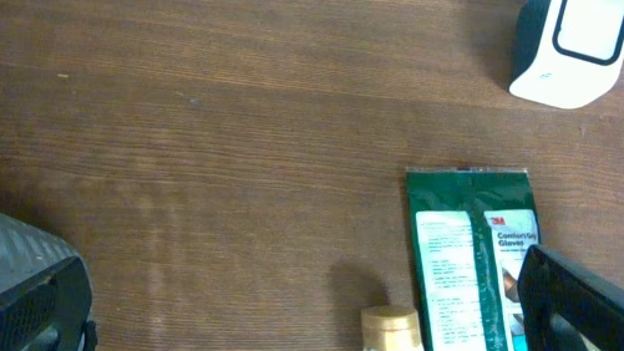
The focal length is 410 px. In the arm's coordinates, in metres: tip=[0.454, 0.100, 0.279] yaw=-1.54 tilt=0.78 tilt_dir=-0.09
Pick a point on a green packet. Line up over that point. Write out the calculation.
Green packet: pixel (472, 204)
Where the gripper would land: (255, 269)
Offset right in the image ~ 0.214 m
Offset up in the image ~ 0.063 m
Image right, in the arm's axes = (cos(yaw), sin(yaw)) = (cos(-1.54), sin(-1.54)) = (0.031, -1.000)
Image up, in the arm's axes = (-sin(yaw), cos(yaw)) = (1.000, 0.031)
Move = offset right * image right + offset up * image up = 0.214 * (0.031, -1.000) + 0.063 * (1.000, 0.031) = (0.070, -0.212) m
New position = tip + move = (0.454, 0.100) + (0.070, -0.212) = (0.524, -0.112) m
Length of the move = sqrt(0.070**2 + (-0.212)**2) = 0.223 m
Lined up already (within 0.02 m)? 0.223 >= 0.02, so no
